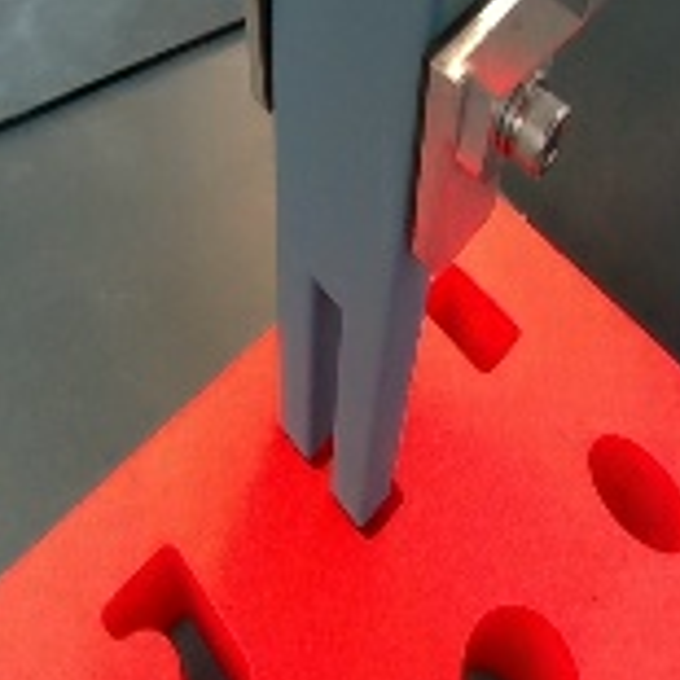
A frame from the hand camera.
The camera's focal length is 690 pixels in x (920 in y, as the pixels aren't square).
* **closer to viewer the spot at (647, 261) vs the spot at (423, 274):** the spot at (423, 274)
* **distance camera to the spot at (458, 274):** 27.7 centimeters
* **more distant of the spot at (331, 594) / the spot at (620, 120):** the spot at (620, 120)
